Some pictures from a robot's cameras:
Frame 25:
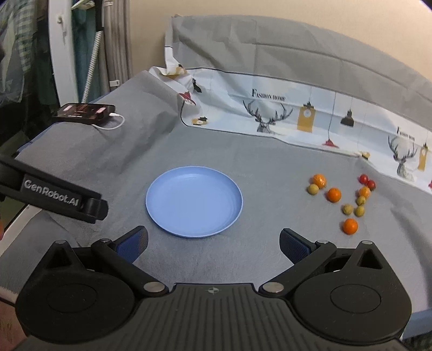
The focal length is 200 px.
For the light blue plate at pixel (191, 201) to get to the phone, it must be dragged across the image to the left.
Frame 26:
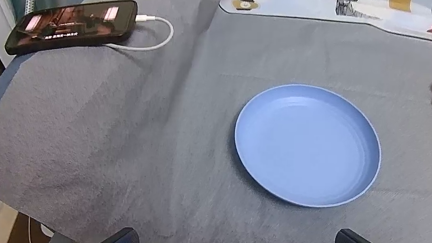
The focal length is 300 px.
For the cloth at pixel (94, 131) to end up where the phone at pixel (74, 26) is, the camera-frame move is 5.3cm to the left, 12.4cm up and 2.5cm forward.
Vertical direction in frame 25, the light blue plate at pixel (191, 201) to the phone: up.
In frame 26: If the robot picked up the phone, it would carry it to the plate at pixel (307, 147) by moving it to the right in the frame.
